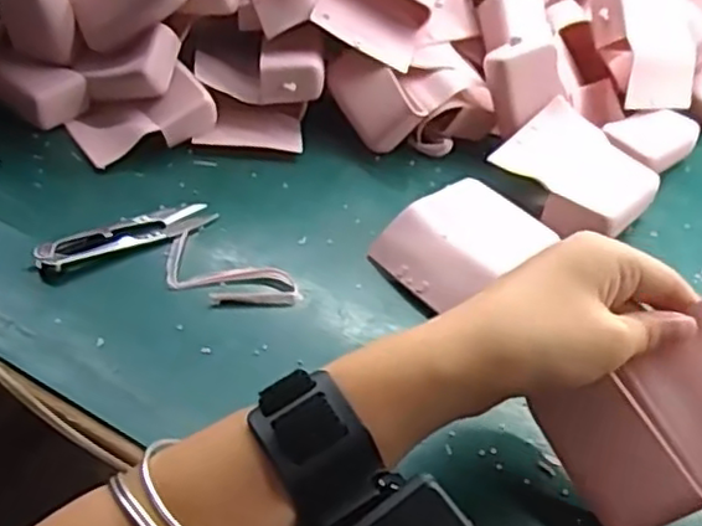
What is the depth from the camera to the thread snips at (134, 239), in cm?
42.9
